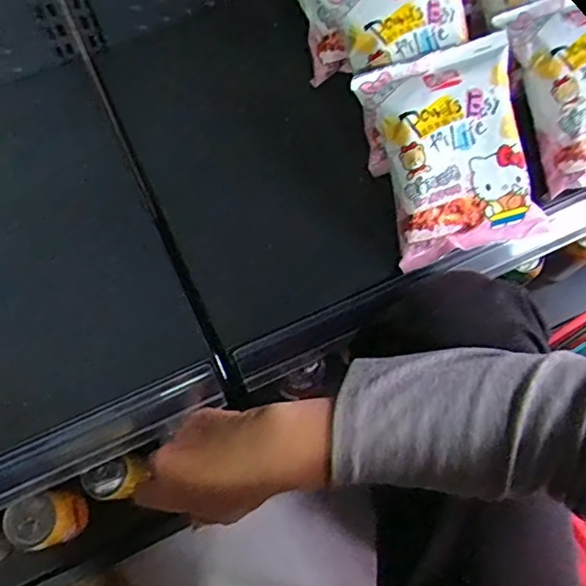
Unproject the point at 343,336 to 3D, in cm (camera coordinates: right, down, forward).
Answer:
(4.5, 3.9, 53.2)

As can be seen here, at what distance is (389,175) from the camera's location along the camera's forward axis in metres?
0.510

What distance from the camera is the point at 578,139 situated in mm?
528

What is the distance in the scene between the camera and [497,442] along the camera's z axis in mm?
367

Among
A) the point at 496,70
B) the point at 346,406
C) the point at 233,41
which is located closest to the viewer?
the point at 346,406

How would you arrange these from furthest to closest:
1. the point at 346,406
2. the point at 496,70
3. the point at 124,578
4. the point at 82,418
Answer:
the point at 124,578, the point at 82,418, the point at 496,70, the point at 346,406

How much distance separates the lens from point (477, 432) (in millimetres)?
372

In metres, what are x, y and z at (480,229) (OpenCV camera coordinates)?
(0.162, -0.055, 0.514)

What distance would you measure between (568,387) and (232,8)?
1.546 feet

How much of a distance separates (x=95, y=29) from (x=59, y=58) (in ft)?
0.149

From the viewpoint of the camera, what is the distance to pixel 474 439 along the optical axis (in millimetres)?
371

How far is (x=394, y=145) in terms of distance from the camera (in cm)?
49.6

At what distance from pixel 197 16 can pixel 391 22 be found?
0.206 meters

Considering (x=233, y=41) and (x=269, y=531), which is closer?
(x=233, y=41)

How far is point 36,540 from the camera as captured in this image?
0.655m

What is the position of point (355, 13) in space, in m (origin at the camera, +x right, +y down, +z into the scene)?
(0.054, -0.244, 0.519)

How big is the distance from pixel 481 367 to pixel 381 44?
0.290 metres

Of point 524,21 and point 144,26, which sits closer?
point 524,21

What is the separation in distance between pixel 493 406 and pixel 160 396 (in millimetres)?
287

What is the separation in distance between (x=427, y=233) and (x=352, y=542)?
0.494m

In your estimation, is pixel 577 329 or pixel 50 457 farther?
pixel 577 329

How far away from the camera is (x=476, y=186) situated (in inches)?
19.85

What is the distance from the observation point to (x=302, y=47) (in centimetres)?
58.2
